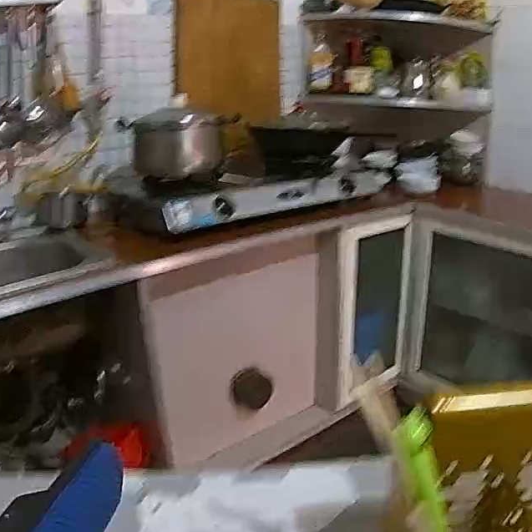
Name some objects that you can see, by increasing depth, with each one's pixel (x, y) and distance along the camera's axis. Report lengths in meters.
1. gas stove: [169, 208], 1.055 m
2. stainless steel pot: [180, 142], 1.153 m

